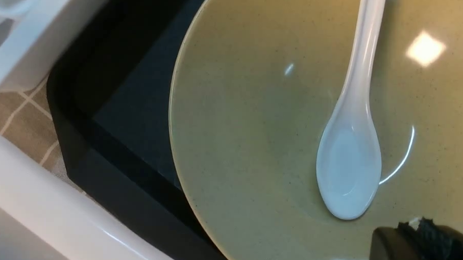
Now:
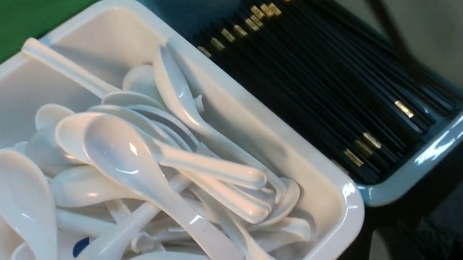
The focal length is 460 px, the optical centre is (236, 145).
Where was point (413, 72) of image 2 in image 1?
out of view
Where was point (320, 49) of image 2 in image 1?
out of view
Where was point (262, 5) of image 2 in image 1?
out of view
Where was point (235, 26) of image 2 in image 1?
out of view
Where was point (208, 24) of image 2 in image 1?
out of view
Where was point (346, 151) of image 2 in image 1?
out of view
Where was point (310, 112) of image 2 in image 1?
out of view
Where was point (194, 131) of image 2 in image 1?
out of view
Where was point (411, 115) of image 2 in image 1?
out of view
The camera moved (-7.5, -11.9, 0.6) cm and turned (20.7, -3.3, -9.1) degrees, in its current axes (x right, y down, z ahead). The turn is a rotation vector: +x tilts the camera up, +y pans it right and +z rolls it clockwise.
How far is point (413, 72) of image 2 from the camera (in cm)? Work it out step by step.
Match in image 1: out of view, so can't triangulate
Depth ≈ 45.9 cm
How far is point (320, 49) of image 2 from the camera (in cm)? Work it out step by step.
Match in image 1: out of view, so can't triangulate
Depth ≈ 48.3 cm
